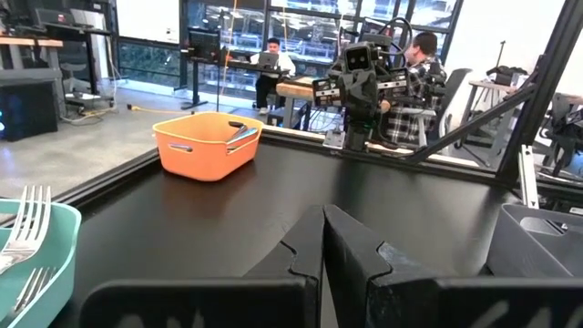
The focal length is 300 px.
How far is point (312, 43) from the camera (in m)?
3.931
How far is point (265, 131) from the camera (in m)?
0.811
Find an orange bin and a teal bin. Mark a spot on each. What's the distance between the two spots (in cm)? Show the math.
Orange bin: pixel (199, 158), depth ≈ 48.5 cm
Teal bin: pixel (56, 255), depth ≈ 26.4 cm
Offset across the image ≈ 11.1 cm
Depth offset = 48.5 − 26.4 = 22.1 cm
Straight-line distance = √(offset across the image² + depth offset²) = √(11.1² + 22.1²) = 24.7 cm
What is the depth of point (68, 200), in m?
0.378
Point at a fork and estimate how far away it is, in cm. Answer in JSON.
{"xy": [29, 230], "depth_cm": 24.2}
